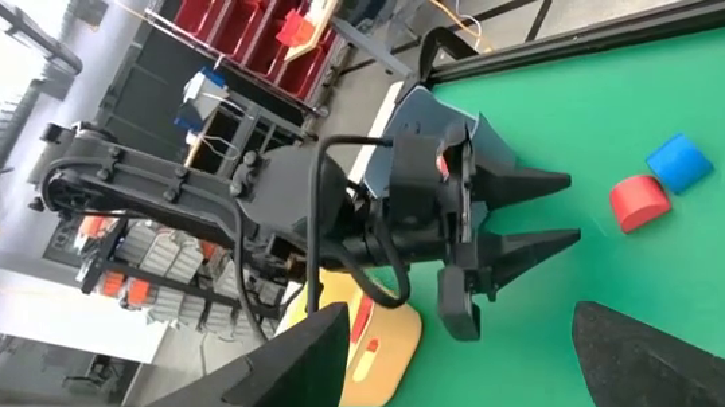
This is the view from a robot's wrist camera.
If this image were split down the middle into two tiles, which tile would hold the small blue block seen at (679, 165), right or left?
right
Is the small blue block seen at (679, 165) closer to the image's left edge than to its right edge?
no
